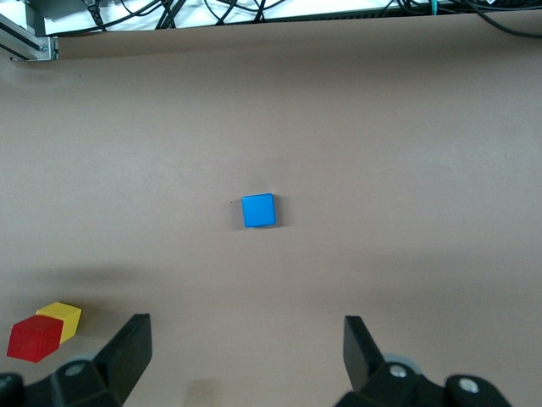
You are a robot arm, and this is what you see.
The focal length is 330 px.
[request] From the camera, which is not to the right of the other, the red cube at (35, 339) or the blue block at (258, 208)?
[reply] the red cube
[request] To drag a cursor across this photo from the small bright yellow matte cube at (66, 313) to the blue block at (258, 208), which way would you move the mouse, right or left?
[reply] right
